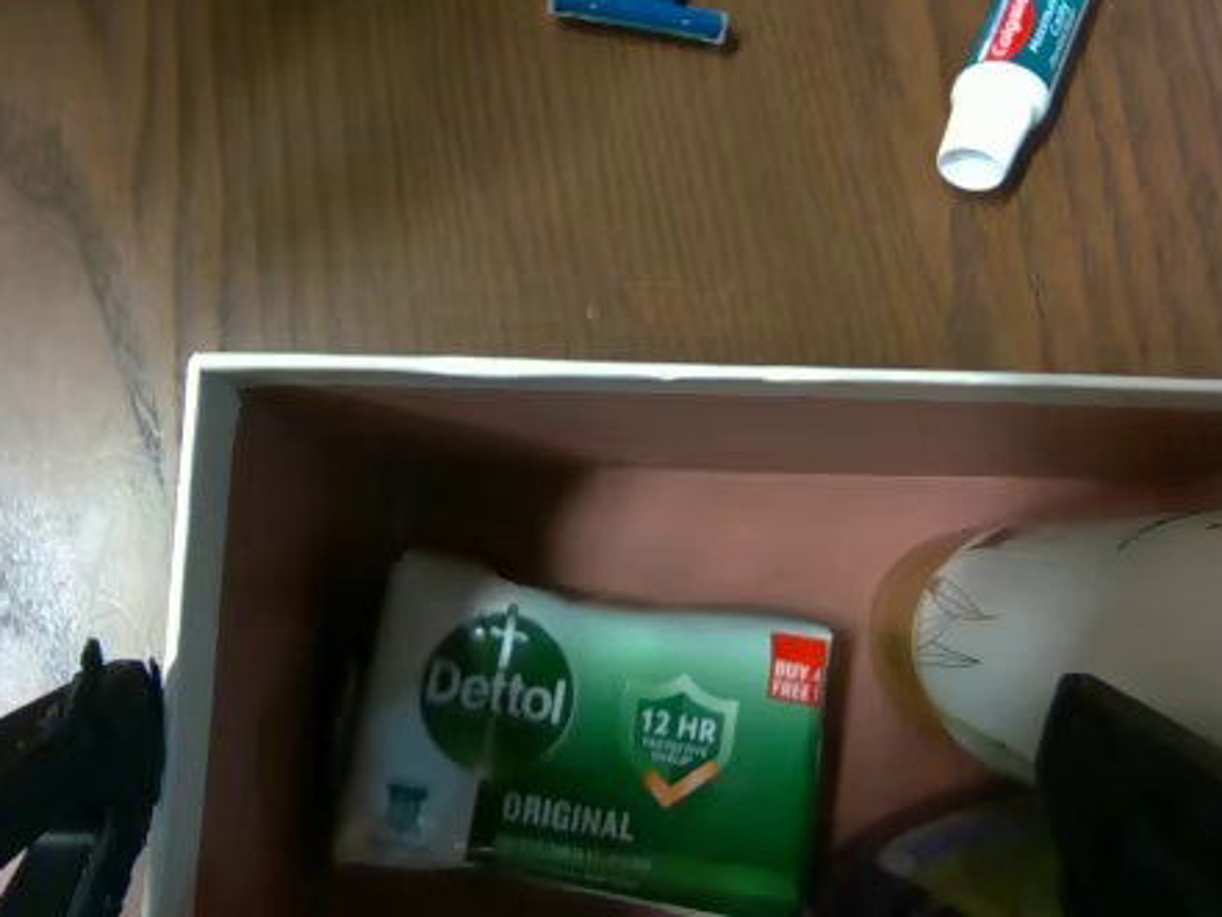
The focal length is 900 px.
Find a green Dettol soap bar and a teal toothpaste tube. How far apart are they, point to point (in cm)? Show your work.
Green Dettol soap bar: pixel (591, 749), depth: about 16.3 cm
Teal toothpaste tube: pixel (1004, 90), depth: about 20.4 cm
Gap in the image plane: about 16.4 cm
Depth gap = 20.4 - 16.3 = 4.1 cm
Total distance = sqrt(gap in the image plane^2 + depth gap^2) = sqrt(16.4^2 + 4.1^2) = 16.9 cm
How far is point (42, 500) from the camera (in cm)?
19.0
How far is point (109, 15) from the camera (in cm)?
21.1
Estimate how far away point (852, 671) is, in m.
0.195
